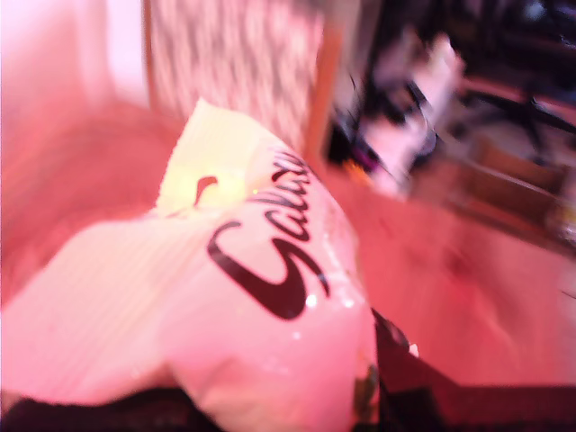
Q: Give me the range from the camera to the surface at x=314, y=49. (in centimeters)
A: 54
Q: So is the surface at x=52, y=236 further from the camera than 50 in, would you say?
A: No
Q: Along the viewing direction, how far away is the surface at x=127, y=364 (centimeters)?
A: 6
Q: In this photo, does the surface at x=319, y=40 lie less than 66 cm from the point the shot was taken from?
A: Yes
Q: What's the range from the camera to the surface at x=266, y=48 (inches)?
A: 22
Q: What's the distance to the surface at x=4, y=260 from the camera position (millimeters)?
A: 444
